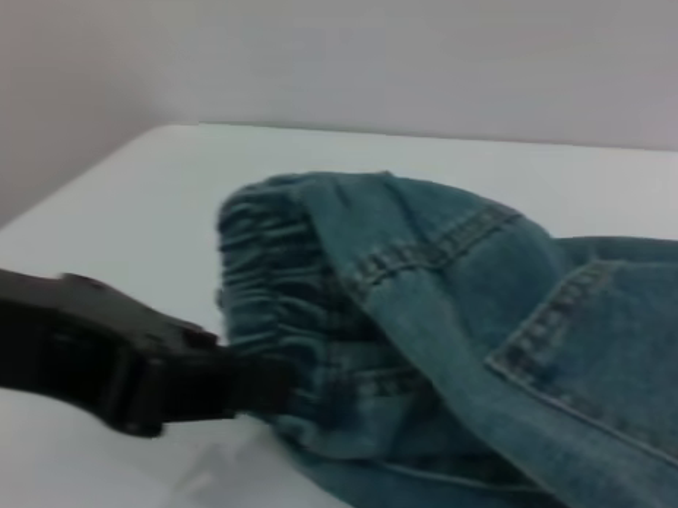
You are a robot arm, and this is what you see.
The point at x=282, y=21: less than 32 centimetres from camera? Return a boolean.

false

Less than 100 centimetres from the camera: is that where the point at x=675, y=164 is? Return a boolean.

true

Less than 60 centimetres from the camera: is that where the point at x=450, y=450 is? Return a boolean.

true

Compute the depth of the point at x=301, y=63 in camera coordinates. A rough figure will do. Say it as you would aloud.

fifty-seven centimetres

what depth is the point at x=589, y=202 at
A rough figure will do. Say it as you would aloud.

forty-three centimetres

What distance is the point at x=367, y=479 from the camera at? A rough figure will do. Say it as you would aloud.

thirty-two centimetres

